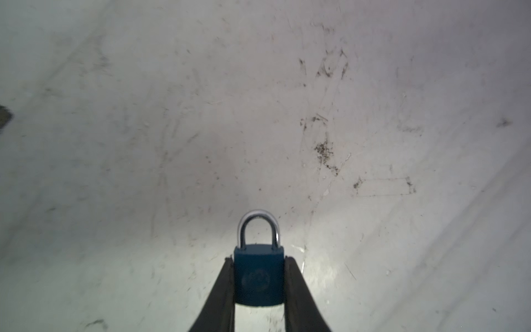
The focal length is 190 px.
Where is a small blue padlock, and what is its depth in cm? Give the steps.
Location: (259, 259)
Endpoints: (234, 257), (284, 257)
Size in the image = 284 − 234 = 50 px
Actual size ≈ 2.3 cm
Depth = focal length × actual size / size in the image = 190 × 2.3 / 50 = 8.7 cm
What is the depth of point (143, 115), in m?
0.144
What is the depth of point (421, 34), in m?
0.158
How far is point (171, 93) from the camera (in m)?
0.146
